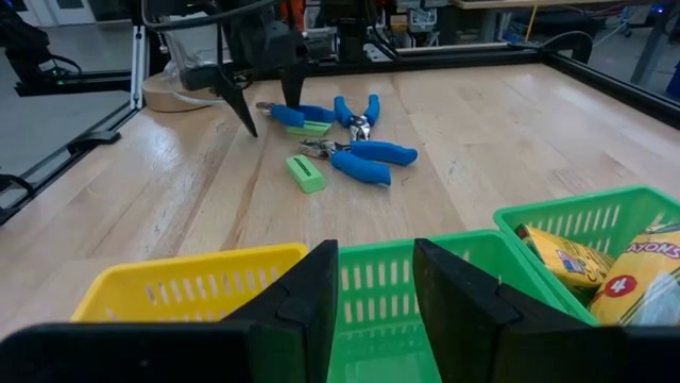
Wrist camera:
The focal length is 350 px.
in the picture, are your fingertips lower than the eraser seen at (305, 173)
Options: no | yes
yes
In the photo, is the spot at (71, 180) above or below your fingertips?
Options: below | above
above
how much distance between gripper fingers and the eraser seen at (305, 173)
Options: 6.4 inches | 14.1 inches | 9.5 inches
9.5 inches
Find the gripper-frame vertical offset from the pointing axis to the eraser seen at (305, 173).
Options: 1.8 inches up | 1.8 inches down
1.8 inches down
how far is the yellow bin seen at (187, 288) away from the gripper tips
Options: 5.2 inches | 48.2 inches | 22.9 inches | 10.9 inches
5.2 inches
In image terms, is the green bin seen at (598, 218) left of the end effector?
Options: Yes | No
No
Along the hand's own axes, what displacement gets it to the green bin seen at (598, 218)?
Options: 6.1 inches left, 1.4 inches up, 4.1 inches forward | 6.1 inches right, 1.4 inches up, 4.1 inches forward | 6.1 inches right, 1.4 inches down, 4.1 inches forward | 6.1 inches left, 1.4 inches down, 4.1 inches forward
6.1 inches right, 1.4 inches down, 4.1 inches forward
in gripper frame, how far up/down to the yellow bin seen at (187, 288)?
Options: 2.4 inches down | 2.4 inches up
2.4 inches down
